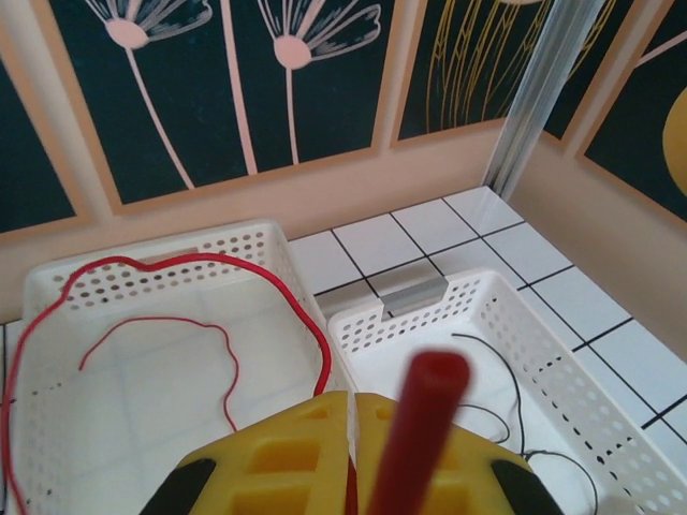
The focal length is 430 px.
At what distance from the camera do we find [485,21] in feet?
1.676

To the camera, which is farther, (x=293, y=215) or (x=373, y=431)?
(x=293, y=215)

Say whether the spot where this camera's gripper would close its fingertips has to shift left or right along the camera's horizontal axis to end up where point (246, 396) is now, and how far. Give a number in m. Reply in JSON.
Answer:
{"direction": "left", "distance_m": 0.097}

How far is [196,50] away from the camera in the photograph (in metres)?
0.374

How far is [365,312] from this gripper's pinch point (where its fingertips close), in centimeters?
32.0

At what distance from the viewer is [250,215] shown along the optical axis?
1.761 feet

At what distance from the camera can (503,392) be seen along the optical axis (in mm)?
456

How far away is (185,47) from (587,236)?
0.596 m

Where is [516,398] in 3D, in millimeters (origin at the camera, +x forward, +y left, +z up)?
(452, -188, -149)

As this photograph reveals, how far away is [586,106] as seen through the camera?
58.5 cm

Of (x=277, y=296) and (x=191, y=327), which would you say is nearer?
(x=191, y=327)

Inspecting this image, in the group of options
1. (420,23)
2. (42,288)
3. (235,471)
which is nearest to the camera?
(235,471)

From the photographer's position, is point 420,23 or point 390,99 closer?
point 420,23

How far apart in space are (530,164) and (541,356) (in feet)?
1.243

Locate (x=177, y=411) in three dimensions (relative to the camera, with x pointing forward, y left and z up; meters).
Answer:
(0.409, 0.159, -0.147)

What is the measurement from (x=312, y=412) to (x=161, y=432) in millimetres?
376

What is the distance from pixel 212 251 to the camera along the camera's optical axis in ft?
1.569

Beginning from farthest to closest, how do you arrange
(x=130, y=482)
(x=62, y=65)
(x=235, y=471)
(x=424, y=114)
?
(x=424, y=114) > (x=130, y=482) > (x=62, y=65) > (x=235, y=471)

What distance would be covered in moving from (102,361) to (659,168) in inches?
27.22

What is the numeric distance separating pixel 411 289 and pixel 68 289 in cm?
35.3

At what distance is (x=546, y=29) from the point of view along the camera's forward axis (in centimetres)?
56.3

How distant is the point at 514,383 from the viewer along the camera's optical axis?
1.523 ft

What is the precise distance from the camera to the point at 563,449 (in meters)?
0.419

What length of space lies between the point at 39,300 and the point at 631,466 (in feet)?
1.852

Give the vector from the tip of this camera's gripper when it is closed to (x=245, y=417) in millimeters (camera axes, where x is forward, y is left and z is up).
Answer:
(317, 95, -119)

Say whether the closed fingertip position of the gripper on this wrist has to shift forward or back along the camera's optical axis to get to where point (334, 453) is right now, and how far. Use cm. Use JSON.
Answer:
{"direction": "back", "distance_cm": 2.8}

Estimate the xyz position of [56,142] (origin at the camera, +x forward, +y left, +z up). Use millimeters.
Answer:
(369, 250, 103)
